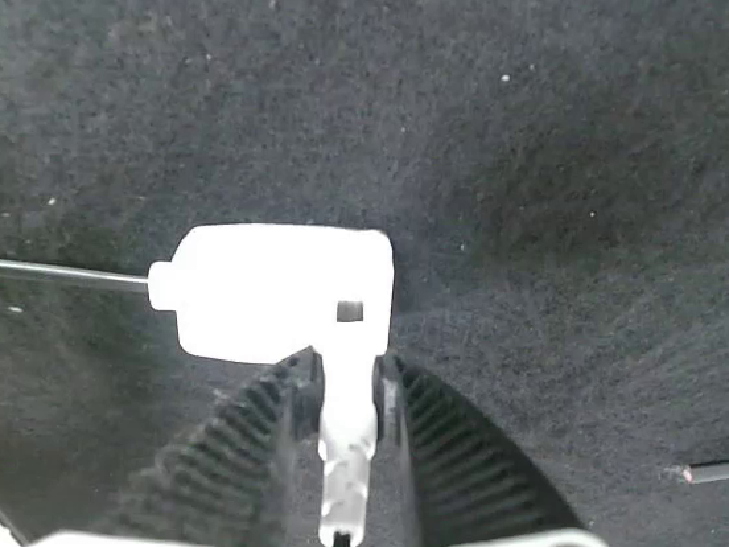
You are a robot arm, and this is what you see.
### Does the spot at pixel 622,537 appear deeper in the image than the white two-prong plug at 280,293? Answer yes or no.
yes

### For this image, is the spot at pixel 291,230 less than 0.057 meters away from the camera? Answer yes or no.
no

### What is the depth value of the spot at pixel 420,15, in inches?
4.3 inches

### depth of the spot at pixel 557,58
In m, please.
0.112 meters

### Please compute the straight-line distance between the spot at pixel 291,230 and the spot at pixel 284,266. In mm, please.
9 millimeters

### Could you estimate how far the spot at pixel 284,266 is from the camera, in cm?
13.6 centimeters

